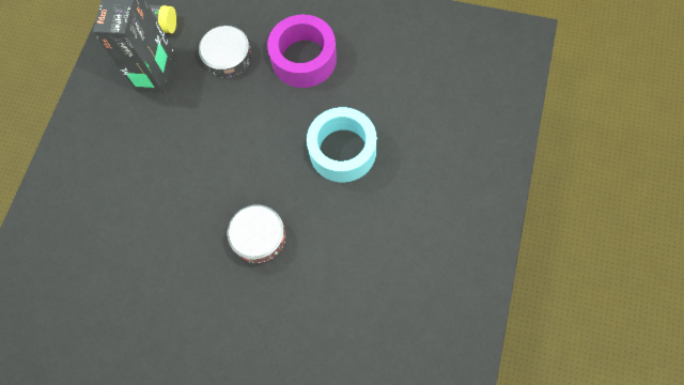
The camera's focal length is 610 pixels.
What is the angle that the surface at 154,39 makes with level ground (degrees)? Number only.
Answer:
90
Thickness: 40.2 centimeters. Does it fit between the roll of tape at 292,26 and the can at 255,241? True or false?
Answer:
False
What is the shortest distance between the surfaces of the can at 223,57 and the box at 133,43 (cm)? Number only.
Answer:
5.6
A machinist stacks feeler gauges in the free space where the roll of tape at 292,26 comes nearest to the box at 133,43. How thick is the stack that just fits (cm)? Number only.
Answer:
17.6
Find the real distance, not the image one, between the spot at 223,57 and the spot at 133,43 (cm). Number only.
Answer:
15.9
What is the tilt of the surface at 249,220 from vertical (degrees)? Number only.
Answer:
90
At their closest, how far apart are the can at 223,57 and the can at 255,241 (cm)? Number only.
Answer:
24.5
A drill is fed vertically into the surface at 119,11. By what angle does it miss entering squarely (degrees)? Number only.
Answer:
0
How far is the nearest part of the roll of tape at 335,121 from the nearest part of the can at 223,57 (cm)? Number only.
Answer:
17.3
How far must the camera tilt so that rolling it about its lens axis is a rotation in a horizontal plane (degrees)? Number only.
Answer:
20
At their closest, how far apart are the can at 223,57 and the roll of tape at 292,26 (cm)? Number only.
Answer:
3.5
